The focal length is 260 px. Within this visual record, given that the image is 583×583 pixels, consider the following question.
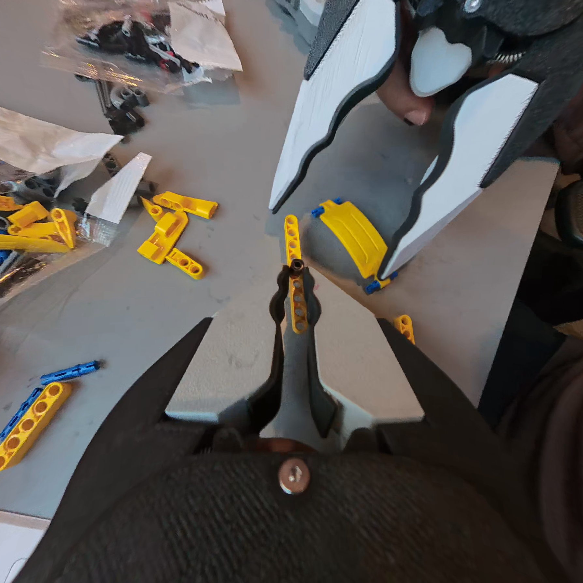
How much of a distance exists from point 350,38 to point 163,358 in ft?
0.49

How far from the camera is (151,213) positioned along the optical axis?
0.534ft

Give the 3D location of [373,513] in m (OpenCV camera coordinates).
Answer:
(0.014, 0.038, 0.044)

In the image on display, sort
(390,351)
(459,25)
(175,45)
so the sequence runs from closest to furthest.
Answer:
(390,351) → (459,25) → (175,45)

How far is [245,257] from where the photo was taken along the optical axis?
16.9 centimetres

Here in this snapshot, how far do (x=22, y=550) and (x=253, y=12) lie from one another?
1.322ft

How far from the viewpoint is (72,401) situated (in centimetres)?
13.2

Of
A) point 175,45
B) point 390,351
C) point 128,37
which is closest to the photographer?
point 390,351

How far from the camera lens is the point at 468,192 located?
0.12 m

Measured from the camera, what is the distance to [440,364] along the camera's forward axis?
0.16 metres

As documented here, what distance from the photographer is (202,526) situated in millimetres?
43

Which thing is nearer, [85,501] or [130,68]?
[85,501]

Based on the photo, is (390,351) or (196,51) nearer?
(390,351)

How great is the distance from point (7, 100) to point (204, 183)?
14.4 centimetres

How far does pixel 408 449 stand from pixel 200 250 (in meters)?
0.15

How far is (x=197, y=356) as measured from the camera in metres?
0.08

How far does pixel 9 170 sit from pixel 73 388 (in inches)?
4.89

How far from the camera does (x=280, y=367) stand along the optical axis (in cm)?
7.9

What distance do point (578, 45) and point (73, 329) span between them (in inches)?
10.07

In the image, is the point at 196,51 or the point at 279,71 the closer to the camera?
the point at 196,51

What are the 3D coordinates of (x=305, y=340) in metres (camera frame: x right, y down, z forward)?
(0.009, 0.030, 0.156)

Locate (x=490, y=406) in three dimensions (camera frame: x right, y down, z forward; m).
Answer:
(0.197, 0.115, 0.252)

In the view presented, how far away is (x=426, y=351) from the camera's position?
0.16 meters
